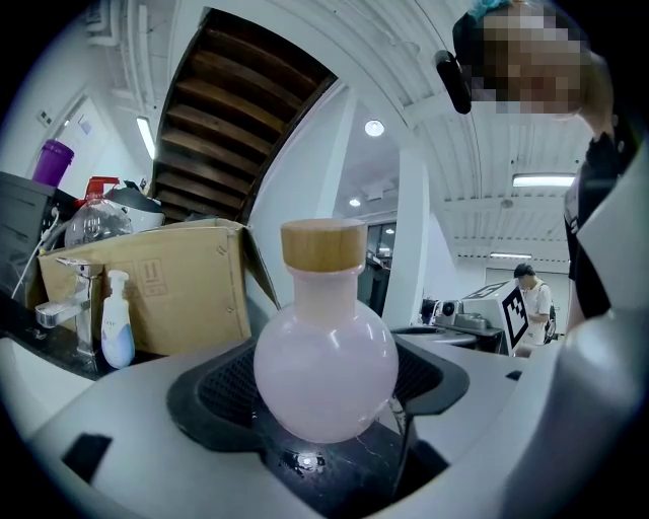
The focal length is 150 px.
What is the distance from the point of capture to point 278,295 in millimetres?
819

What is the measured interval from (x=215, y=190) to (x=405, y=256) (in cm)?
235.0

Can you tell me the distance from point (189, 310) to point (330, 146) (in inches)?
40.03

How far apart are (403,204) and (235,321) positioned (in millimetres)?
1516

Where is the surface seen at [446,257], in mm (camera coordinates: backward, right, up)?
(-4225, 4032, 93)

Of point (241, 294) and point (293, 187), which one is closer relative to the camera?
point (241, 294)

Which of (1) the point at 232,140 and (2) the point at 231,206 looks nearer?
(1) the point at 232,140

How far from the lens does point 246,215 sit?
218.3cm

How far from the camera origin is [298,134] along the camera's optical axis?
1452 mm

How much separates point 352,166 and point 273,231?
4225 mm

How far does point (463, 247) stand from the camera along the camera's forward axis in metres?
3.591

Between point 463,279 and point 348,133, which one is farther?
point 463,279

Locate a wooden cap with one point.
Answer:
(322, 244)

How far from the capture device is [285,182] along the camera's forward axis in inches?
48.62

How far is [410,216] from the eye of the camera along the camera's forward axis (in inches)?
47.67

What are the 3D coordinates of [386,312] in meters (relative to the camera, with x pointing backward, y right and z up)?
(-1.173, 0.522, -0.430)

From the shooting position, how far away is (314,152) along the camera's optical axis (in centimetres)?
93.9

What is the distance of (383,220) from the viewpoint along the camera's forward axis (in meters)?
6.339
